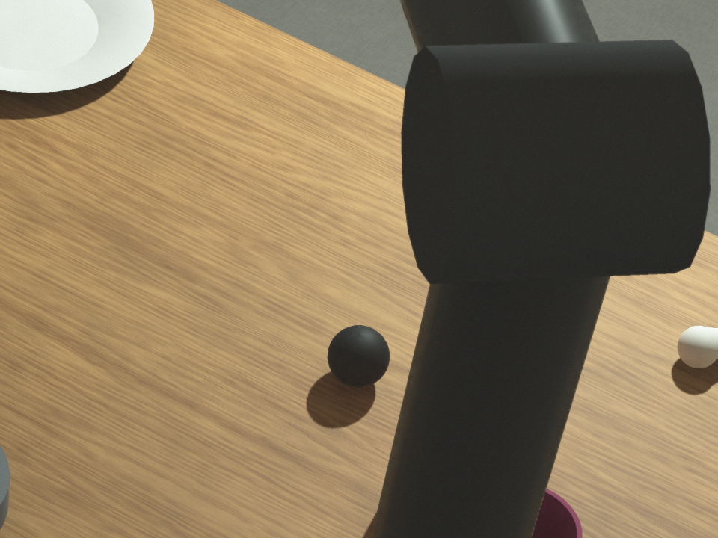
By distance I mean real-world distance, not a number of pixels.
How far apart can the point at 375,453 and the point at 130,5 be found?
446mm

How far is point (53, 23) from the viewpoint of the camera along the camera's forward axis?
2.169 meters

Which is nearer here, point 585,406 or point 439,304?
point 439,304

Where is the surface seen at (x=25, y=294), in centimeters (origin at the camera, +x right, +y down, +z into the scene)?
(-21.6, 1.6, 197.1)

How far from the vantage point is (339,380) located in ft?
6.338

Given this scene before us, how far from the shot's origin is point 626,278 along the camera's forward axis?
2.047 meters

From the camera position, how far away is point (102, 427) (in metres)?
1.892

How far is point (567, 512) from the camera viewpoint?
1746 mm

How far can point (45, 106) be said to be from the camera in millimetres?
2109

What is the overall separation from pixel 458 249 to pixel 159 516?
2.768 feet

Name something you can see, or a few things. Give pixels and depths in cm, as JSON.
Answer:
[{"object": "ball", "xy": [358, 356], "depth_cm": 191.6}]

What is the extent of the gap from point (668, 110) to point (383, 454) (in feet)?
2.914

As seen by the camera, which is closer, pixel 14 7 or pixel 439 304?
pixel 439 304

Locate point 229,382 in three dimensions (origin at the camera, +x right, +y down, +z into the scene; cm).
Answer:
(-8.2, 7.2, 193.4)

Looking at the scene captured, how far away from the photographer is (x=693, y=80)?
3.423 feet

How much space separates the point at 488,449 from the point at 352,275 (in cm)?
88.1

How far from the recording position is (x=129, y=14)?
2172mm

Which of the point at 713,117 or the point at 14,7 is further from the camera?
the point at 713,117
